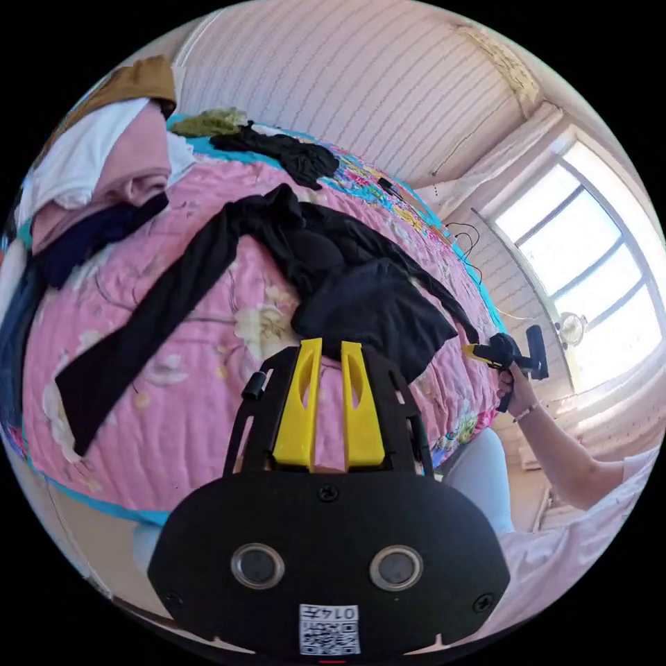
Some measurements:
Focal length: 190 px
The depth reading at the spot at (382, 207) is 32 inches.
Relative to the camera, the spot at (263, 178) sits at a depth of 17 inches.
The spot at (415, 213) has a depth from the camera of 44 inches.
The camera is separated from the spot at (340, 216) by 19 inches.
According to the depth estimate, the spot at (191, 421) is 7 inches from the camera.
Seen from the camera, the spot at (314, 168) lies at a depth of 26 inches.
